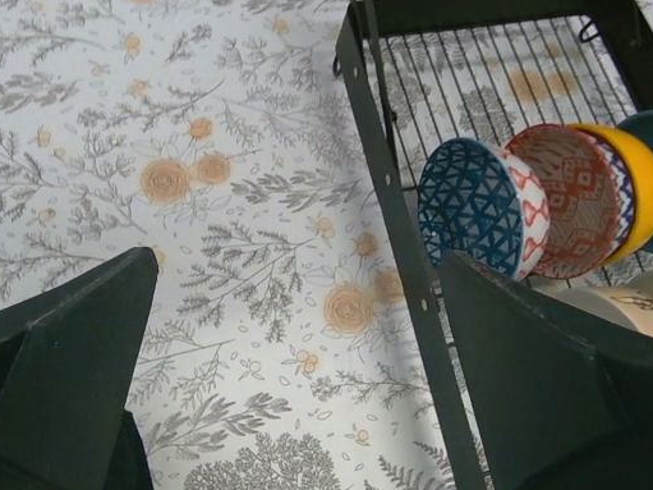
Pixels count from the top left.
Q: Checking alignment with the orange-rimmed bowl located at (645, 169): does the arm go left or right?
Options: right | left
A: right
Q: Camera distance of the orange-rimmed bowl located at (645, 169)?
Options: 28 inches | 13 inches
A: 13 inches
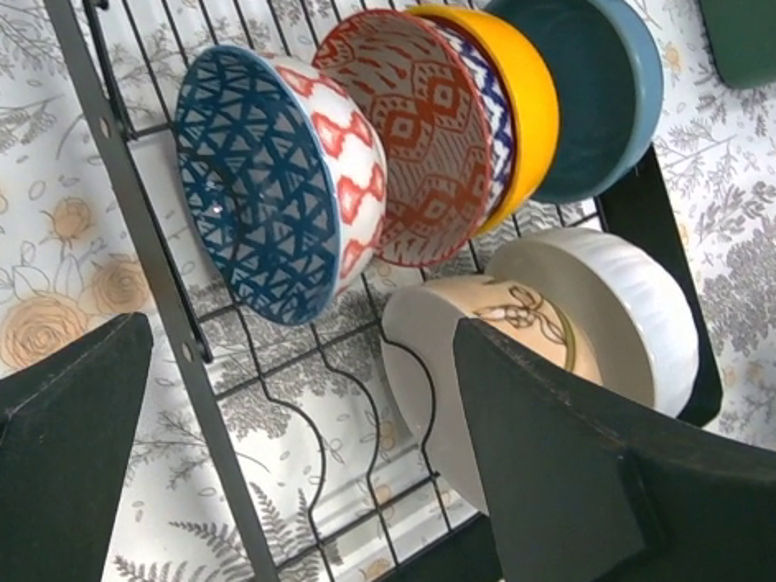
Q: Checking alignment with the orange-rimmed bowl located at (523, 70): does the arm go left or right?
Options: right | left
A: right
Q: Camera distance of the blue bowl located at (595, 45)?
Options: 12 inches | 7 inches
A: 12 inches
